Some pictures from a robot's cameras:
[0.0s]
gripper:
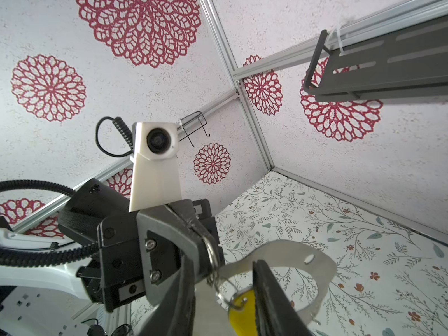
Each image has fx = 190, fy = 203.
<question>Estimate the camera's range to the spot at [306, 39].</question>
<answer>about 43.4 centimeters</answer>
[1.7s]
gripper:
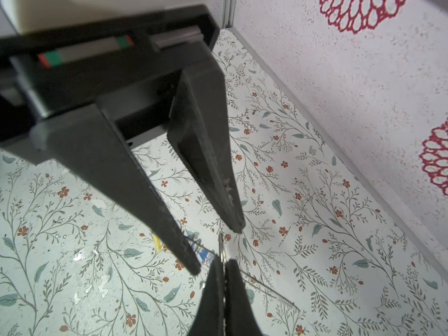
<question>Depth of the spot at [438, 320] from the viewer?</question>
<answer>about 33.3 centimeters</answer>
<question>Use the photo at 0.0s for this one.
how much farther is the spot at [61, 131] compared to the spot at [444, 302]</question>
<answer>about 25.5 centimeters</answer>
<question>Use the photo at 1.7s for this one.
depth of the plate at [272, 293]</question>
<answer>about 32.4 centimeters</answer>
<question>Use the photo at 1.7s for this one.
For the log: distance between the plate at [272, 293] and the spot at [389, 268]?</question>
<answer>about 23.8 centimeters</answer>
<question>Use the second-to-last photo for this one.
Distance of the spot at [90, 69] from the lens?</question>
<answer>about 57.1 centimeters</answer>
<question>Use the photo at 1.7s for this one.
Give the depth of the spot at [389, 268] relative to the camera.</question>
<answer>about 36.2 centimeters</answer>
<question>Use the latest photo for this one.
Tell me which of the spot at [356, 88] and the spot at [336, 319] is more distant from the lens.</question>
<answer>the spot at [356, 88]</answer>
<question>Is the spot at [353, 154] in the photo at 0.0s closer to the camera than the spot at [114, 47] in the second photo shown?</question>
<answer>no</answer>
